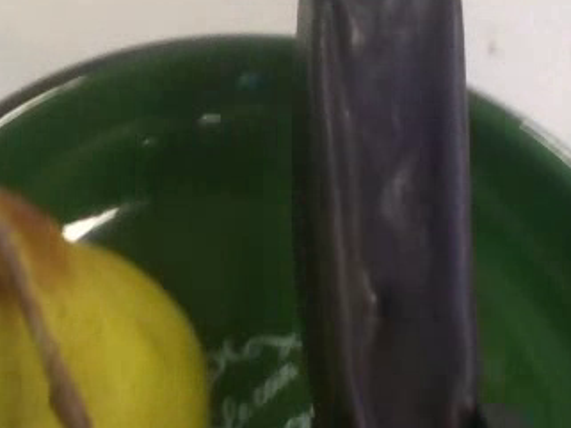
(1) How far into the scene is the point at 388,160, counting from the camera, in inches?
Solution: About 7.6 in.
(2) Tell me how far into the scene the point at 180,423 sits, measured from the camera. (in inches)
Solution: Estimated at 8.9 in.
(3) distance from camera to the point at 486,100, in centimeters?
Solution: Looks like 30.7 cm.
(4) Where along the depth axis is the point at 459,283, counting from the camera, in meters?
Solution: About 0.190 m from the camera.
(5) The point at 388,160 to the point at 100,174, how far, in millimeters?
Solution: Somewhere around 128 mm.
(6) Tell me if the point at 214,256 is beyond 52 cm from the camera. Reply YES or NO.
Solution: NO
